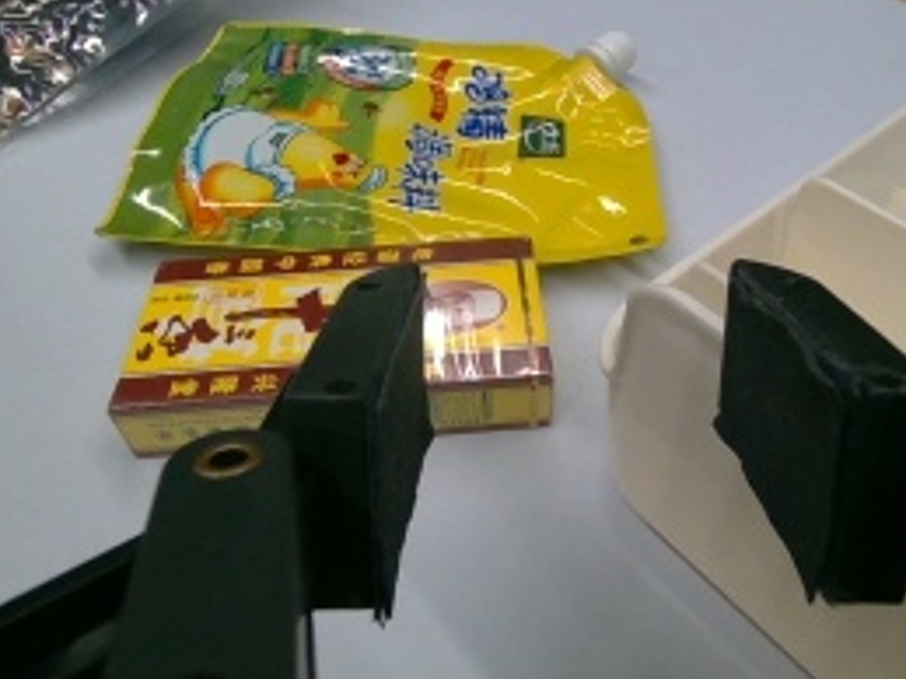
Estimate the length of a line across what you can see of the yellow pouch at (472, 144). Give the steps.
Real span: about 20.0 cm
Endpoints: (145, 132), (652, 151)
Span in the image = sqrt((652 - 145)^2 + (151 - 132)^2) = 507 px
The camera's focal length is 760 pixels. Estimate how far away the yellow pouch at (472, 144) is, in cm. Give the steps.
Depth = focal length * real span / span in the image = 760 * 20.0 / 507 = 30.0 cm
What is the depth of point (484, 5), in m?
0.422
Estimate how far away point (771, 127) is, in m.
0.335
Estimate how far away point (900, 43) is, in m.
0.389
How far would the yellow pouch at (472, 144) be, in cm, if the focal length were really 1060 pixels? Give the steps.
Depth = focal length * real span / span in the image = 1060 * 20.0 / 507 = 41.8 cm
